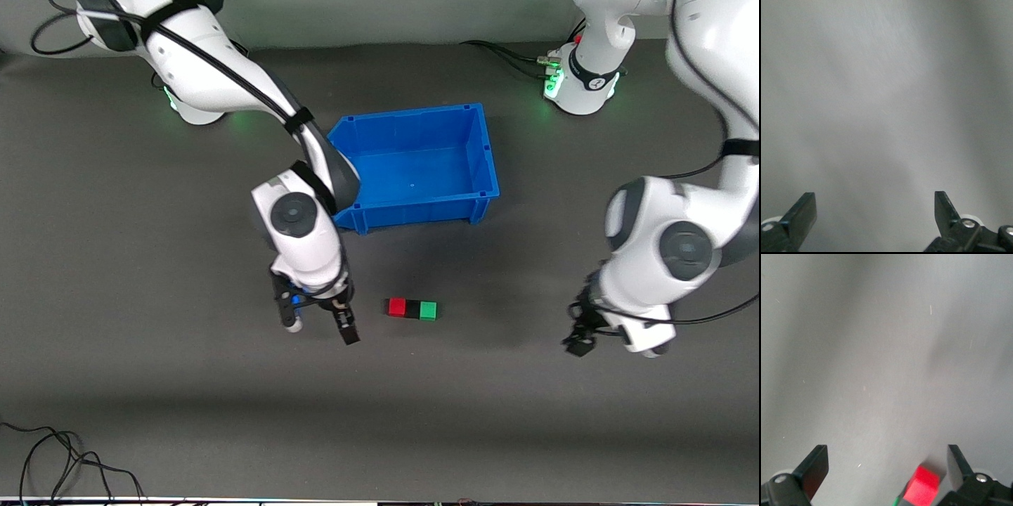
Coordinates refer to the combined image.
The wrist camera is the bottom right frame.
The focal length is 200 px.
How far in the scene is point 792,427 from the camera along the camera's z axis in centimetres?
36.2

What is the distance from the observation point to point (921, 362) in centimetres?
28.3

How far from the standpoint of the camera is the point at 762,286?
13.42 inches

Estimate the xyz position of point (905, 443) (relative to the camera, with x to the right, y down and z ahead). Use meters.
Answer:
(0.028, 0.097, 0.308)

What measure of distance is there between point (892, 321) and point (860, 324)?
5.0 cm

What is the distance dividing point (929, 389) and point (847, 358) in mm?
133

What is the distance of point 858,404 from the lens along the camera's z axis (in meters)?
0.32

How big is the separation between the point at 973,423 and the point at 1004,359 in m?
0.10

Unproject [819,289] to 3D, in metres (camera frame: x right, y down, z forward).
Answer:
(-0.102, -0.137, 0.313)

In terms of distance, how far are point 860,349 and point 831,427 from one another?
5.41 inches

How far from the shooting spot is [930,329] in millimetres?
274

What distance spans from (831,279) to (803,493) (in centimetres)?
29.7

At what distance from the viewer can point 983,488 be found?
0.305 feet

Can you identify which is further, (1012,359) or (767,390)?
(767,390)

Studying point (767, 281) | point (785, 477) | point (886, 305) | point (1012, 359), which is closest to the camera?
point (785, 477)

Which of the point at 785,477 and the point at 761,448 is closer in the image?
the point at 785,477

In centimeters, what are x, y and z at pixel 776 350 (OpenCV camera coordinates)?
(-18.6, -5.0, 34.9)

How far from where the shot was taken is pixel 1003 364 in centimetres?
25.4

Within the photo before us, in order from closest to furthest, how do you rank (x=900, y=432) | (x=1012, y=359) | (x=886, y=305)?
(x=1012, y=359) < (x=886, y=305) < (x=900, y=432)

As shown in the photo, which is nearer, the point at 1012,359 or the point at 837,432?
the point at 1012,359

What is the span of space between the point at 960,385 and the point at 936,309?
10.8 centimetres

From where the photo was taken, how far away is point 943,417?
28.7 cm

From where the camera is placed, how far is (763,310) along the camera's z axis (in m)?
0.35
